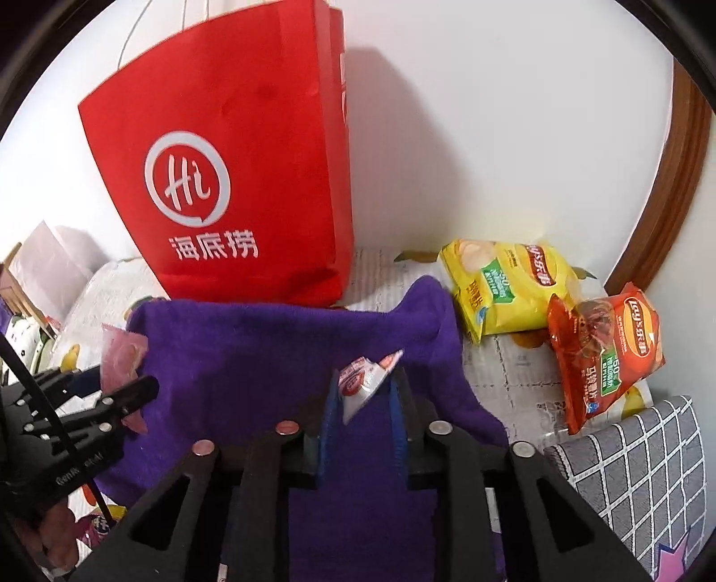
Q: How far is the red-and-white strawberry snack wrapper @ <362, 380> to the spot at <408, 303>?
A: 15 cm
Q: What is the distance between the camera and the red-and-white strawberry snack wrapper @ <362, 380>?
A: 11 cm
Q: What is the distance between the spot at <328, 72> and the spot at <310, 285>, measured point to point?
A: 18 cm
Q: what is distance of the spot at <354, 435> to the camera
A: 19 cm
Q: I want to know how far the spot at <408, 303> is from the camera.
A: 25 cm
Q: Looking at this photo, what's the depth of the spot at <310, 285>?
A: 25 cm
